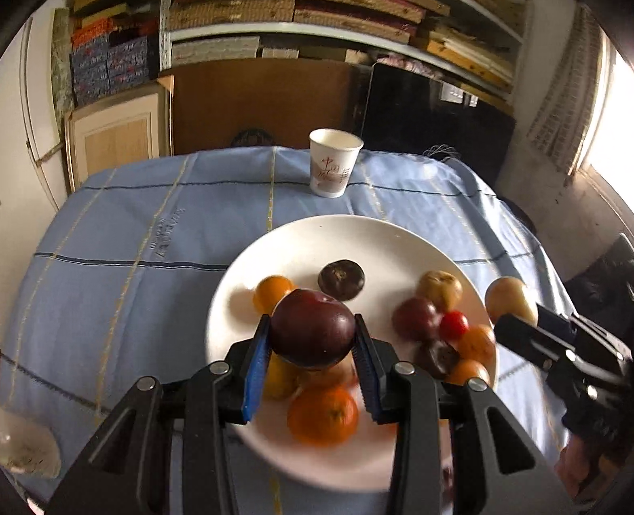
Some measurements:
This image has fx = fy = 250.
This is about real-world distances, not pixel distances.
The distance separating point x=162, y=260 and point x=182, y=101 is roughly 100 cm.
The distance separating point x=170, y=135 and point x=440, y=236 is roughly 108 cm.
The distance separating point x=316, y=125 and point x=138, y=292 is roughly 107 cm.
